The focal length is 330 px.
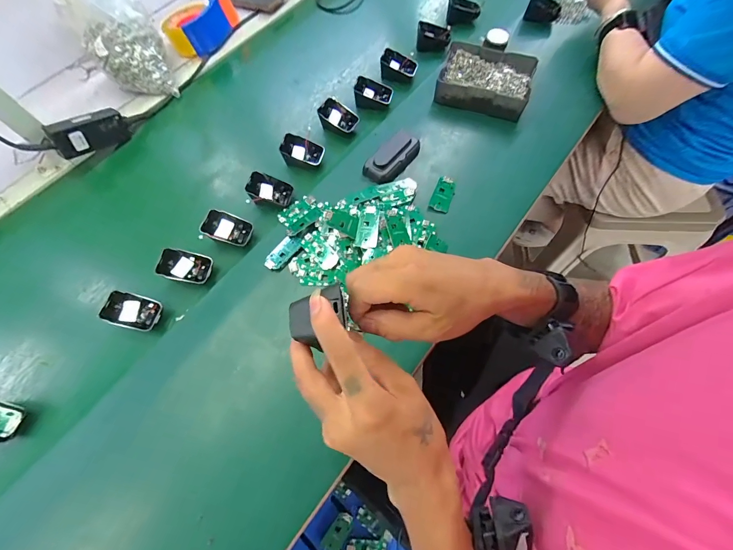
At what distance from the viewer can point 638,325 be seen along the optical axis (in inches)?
12.41

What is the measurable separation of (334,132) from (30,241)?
570 millimetres

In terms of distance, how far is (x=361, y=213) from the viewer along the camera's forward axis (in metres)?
0.495

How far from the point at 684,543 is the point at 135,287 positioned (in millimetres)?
815

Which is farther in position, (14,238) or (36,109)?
(36,109)

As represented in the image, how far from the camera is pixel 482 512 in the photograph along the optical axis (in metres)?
0.279

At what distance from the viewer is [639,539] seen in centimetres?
18.9

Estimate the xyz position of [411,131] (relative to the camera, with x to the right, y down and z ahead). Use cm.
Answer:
(8.2, -25.8, 59.7)

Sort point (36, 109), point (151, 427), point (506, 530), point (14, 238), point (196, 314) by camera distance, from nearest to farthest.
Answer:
1. point (506, 530)
2. point (151, 427)
3. point (196, 314)
4. point (14, 238)
5. point (36, 109)

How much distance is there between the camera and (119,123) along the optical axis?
1.991 feet

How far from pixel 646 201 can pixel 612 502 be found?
0.758 meters

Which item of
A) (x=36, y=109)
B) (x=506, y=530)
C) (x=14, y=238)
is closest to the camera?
(x=506, y=530)

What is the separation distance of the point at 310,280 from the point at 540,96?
0.514 metres

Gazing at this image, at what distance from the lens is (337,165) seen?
58.0 centimetres

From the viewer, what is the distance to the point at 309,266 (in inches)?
18.99

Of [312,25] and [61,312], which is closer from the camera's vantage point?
[61,312]

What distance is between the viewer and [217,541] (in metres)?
0.368

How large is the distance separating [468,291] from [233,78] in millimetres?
791

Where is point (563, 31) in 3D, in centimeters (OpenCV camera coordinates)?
(41.1, -50.8, 69.1)

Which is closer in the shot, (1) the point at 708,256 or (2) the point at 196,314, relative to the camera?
(1) the point at 708,256

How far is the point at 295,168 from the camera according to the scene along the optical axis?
57.4cm

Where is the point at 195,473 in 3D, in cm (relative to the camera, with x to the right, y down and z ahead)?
(-20.9, 24.2, 40.4)

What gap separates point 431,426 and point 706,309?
0.782ft
